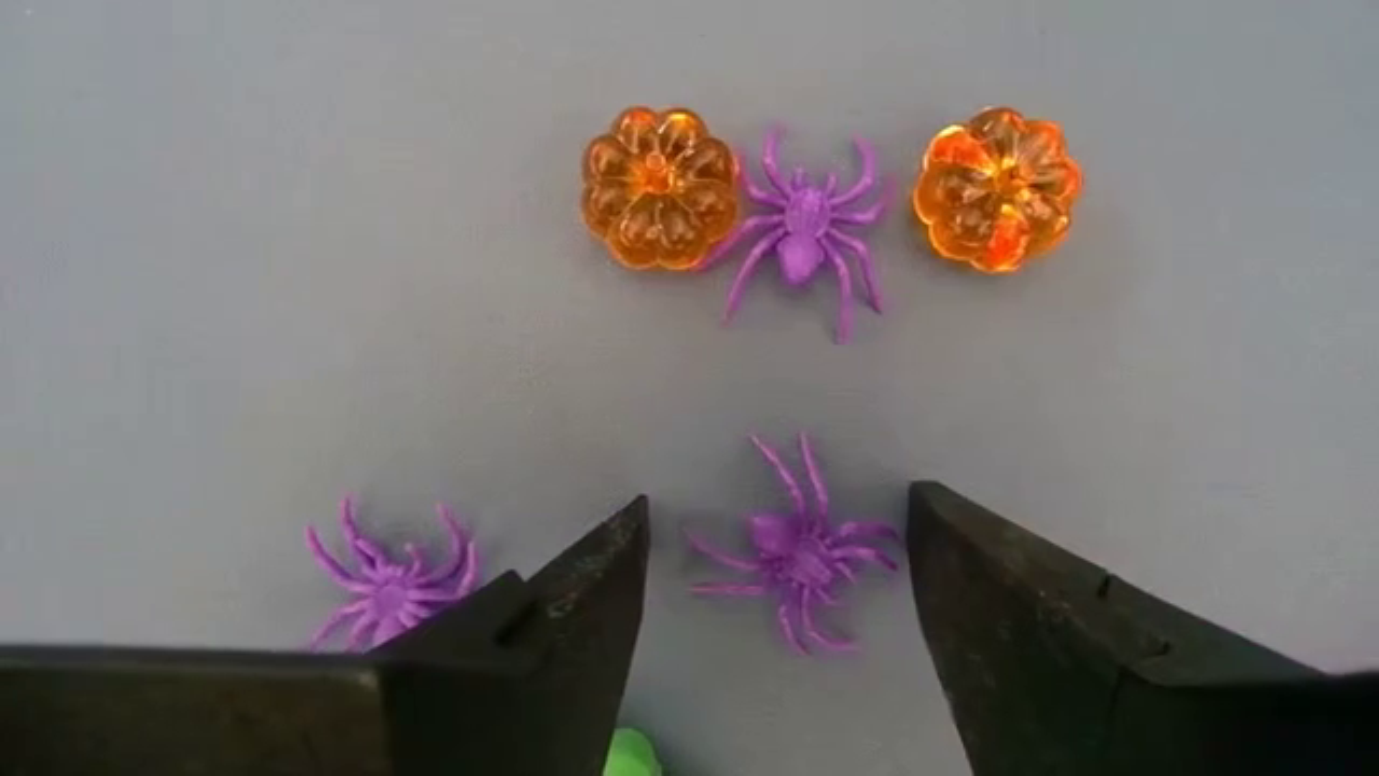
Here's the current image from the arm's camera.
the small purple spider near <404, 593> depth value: 10.1 centimetres
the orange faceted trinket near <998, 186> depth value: 9.9 centimetres
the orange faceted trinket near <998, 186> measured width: 2.1 centimetres
